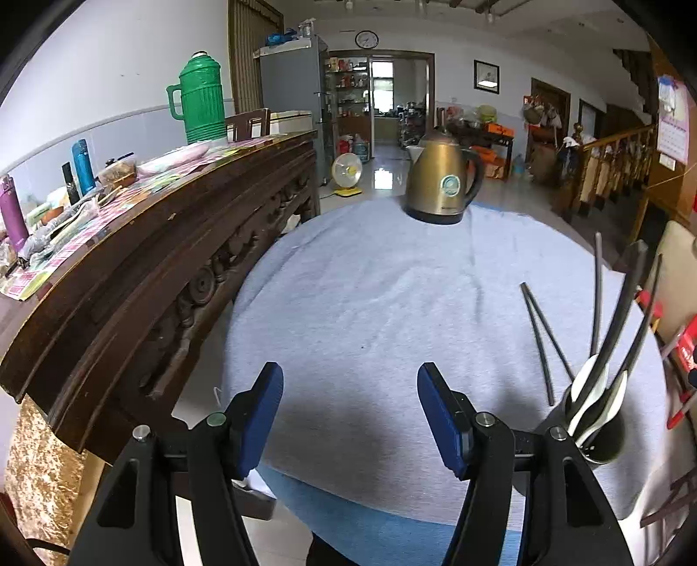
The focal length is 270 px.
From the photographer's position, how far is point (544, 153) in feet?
10.403

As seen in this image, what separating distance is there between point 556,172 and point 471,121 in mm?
1739

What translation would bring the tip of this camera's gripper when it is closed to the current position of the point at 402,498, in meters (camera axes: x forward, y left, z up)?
(0.052, -0.048, -0.142)

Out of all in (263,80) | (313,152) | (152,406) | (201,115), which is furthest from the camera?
(263,80)

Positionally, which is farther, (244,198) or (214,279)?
(244,198)

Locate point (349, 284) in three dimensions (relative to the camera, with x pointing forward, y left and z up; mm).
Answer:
(420, -2, 21)

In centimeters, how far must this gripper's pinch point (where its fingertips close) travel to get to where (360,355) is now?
18.7

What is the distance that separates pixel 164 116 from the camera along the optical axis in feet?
3.484

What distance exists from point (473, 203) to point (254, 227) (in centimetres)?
62.6

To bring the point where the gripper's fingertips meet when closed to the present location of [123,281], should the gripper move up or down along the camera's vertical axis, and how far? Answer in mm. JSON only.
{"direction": "up", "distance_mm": 51}

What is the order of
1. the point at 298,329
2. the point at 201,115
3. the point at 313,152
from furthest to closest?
the point at 313,152, the point at 201,115, the point at 298,329

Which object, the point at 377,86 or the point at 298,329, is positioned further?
the point at 377,86

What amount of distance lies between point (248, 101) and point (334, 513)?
2.975 m

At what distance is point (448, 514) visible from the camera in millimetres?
163

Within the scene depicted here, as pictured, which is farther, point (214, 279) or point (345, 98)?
point (345, 98)

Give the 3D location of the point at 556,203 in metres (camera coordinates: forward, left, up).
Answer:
(2.434, -2.612, 1.183)

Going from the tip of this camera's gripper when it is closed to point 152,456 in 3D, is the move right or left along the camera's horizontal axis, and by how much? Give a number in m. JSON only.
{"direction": "left", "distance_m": 0.057}

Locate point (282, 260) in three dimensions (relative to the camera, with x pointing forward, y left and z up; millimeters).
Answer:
(485, 122, 70)

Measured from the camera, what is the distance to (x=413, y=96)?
3.608m

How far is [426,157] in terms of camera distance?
0.526 m

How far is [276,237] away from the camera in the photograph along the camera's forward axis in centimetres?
59.6

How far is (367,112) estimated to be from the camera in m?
3.761

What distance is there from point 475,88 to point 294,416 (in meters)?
5.100

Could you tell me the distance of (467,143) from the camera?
11.129 ft

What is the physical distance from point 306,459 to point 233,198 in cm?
38.9

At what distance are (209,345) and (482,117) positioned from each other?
479.3 cm

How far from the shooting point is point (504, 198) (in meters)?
2.679
